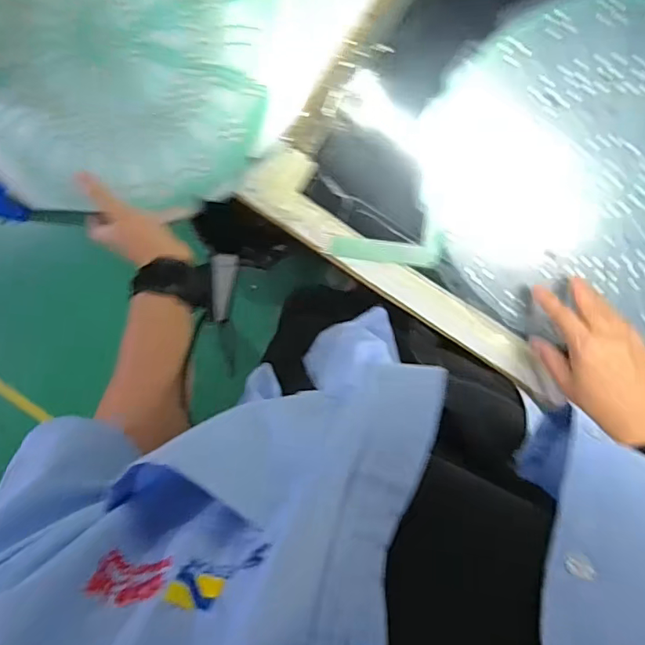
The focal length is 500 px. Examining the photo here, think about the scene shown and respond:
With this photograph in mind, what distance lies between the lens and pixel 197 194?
1.707 feet

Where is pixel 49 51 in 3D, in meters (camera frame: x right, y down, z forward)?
(-0.274, -0.274, 0.479)

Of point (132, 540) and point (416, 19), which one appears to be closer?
point (132, 540)

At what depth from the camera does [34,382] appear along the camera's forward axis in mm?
1833

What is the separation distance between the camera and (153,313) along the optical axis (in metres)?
0.472

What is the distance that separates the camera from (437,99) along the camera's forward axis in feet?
1.657

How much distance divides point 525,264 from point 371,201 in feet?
0.574

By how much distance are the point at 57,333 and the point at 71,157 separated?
1.524 m

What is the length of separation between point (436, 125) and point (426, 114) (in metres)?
0.015

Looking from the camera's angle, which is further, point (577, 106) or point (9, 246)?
point (9, 246)

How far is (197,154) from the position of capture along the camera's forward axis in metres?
0.508

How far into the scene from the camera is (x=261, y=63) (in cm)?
51.6

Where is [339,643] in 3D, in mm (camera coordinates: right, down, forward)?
(6, 116, 193)

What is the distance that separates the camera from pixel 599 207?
512 millimetres

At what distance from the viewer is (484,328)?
535 mm

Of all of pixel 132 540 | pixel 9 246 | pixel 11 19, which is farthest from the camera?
pixel 9 246

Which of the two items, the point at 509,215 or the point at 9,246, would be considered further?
the point at 9,246

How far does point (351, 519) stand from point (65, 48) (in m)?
0.519

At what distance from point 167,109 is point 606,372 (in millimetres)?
475

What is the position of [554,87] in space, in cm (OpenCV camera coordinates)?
(23.2, -23.8, 49.5)

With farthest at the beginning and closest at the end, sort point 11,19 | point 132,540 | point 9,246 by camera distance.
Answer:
point 9,246 → point 11,19 → point 132,540

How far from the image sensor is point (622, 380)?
16.69 inches

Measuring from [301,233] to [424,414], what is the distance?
0.338 meters
